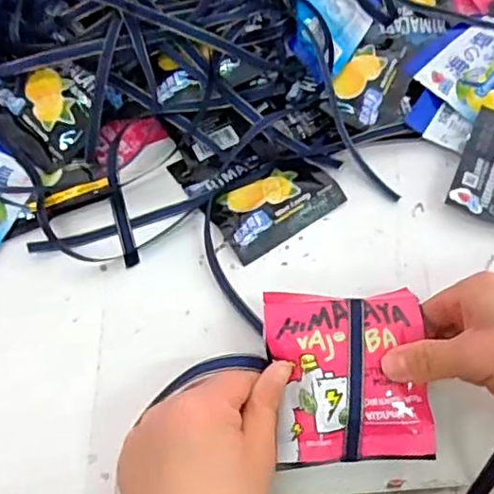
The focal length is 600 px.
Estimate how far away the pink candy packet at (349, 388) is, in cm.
33.5
